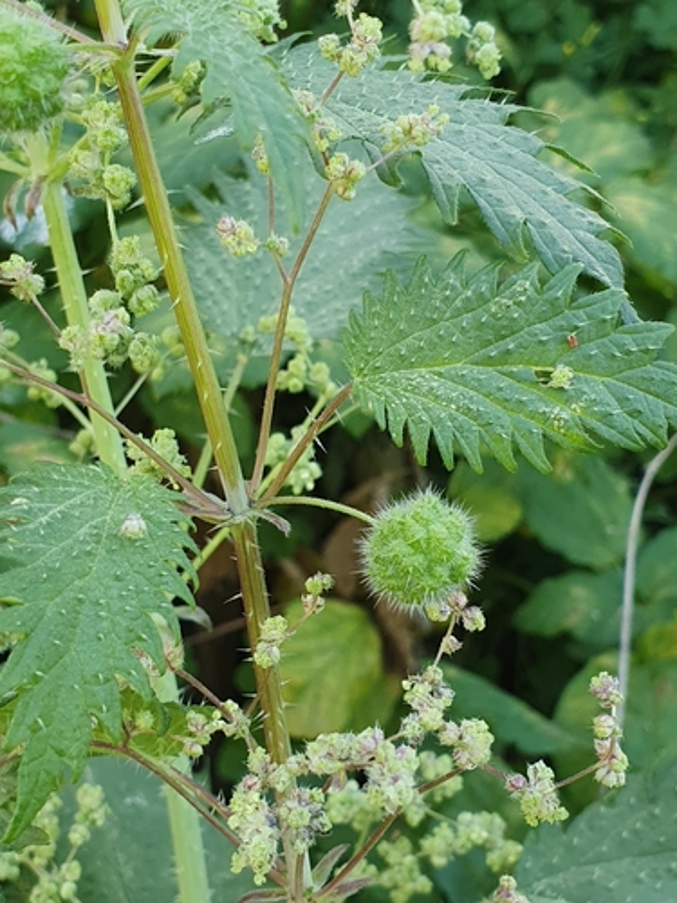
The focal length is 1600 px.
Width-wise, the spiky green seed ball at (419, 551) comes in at 0.01 m.
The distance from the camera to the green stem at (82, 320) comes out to 0.17 m.
